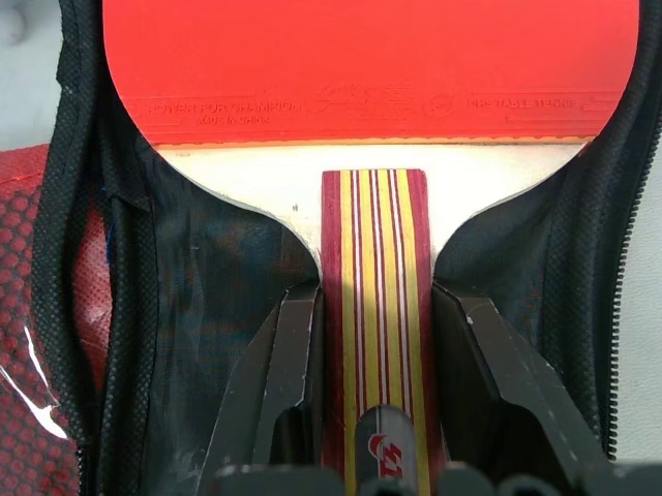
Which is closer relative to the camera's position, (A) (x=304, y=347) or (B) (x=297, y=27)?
(A) (x=304, y=347)

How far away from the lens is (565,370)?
4.10 inches

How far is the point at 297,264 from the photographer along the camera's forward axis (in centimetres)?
11.2

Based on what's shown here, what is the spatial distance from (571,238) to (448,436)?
0.219 ft

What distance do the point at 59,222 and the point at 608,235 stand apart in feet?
0.498

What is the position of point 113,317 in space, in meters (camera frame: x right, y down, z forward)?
(-0.057, 0.019, 0.108)

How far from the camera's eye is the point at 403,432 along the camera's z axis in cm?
8.1

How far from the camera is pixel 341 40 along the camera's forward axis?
0.343 feet

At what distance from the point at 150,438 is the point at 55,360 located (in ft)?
0.107

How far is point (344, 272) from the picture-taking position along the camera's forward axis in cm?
9.1

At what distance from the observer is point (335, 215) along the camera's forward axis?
0.098 meters

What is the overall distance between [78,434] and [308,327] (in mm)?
75

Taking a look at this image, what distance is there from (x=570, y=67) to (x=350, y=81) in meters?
0.057

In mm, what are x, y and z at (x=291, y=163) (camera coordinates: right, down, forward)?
(-9, -21, 103)

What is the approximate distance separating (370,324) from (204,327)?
48 mm

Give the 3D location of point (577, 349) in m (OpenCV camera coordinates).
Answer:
(0.064, 0.026, 0.103)

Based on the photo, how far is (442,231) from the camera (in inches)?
3.72

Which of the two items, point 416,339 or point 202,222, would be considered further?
point 202,222

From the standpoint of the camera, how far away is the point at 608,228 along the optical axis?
11.1 cm

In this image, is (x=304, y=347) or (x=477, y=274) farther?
(x=477, y=274)

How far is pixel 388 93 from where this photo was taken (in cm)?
10.4
